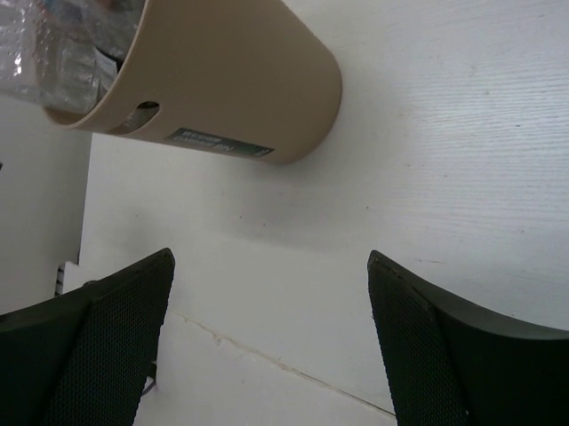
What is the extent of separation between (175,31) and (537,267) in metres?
0.321

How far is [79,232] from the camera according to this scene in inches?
33.93

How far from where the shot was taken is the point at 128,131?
0.269m

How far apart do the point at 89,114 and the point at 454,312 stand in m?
0.242

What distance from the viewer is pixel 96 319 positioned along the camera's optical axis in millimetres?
90

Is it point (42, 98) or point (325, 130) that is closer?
point (42, 98)

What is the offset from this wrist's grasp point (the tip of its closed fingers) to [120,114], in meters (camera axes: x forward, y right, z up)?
(0.085, -0.105, 0.087)

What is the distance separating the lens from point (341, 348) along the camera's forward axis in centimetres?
37.9

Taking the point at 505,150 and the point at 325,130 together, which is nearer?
the point at 505,150

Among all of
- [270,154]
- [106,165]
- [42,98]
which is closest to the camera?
[42,98]

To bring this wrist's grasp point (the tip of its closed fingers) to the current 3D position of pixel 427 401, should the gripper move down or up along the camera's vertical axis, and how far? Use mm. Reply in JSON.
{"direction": "down", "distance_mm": 29}

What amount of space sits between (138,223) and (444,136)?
0.534 meters

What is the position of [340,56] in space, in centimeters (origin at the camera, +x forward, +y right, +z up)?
(40.0, 6.4, 18.7)

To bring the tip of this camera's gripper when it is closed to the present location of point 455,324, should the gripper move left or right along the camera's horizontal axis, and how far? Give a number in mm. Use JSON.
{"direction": "right", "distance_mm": 43}

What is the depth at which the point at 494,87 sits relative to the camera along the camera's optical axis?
0.996 ft

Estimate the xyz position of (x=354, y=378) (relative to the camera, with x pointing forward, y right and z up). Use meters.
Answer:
(0.368, 0.074, -0.170)

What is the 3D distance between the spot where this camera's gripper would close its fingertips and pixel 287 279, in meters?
0.285

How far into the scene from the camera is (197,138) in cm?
30.0

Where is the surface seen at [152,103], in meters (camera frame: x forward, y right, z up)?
(0.242, -0.092, 0.080)

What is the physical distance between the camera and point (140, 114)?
245mm

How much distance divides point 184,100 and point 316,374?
1.050 feet

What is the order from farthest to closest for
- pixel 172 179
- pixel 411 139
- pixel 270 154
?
pixel 172 179 → pixel 270 154 → pixel 411 139

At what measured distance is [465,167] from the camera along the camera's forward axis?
0.315m

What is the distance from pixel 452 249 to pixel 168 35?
28.7cm

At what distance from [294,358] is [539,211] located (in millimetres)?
295

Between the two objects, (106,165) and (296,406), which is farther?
(106,165)

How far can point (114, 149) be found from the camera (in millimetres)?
716
